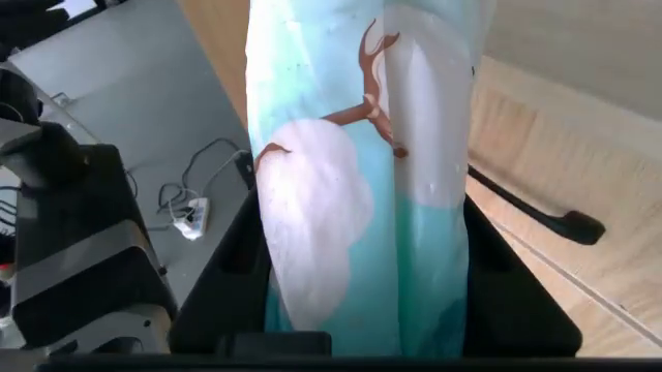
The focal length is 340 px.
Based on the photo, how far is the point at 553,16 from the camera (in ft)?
0.691

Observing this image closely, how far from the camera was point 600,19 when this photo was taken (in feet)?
0.651

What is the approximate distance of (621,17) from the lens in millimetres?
195

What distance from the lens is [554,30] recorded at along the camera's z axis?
0.203 metres
